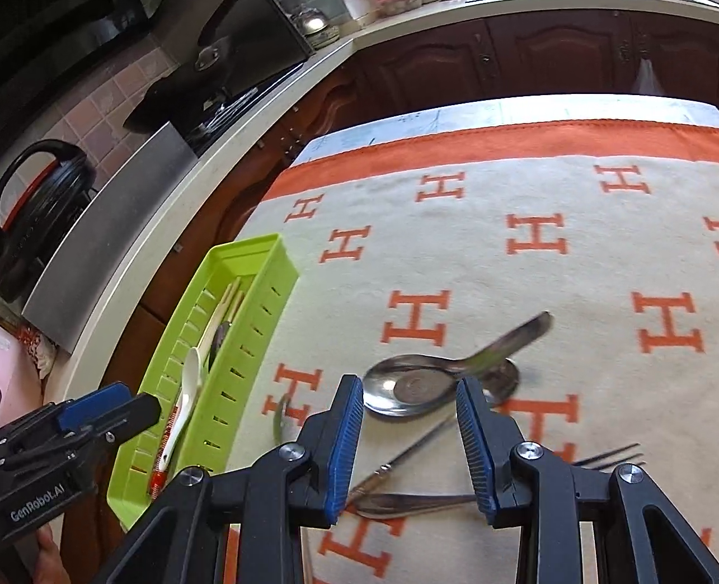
Relative to the camera, point <412, 564> sits at a depth of 0.143 meters.
The depth of point <202, 288> is 0.356 meters.
In camera coordinates, the wide soup spoon at <416, 386> has a depth of 0.210 meters.
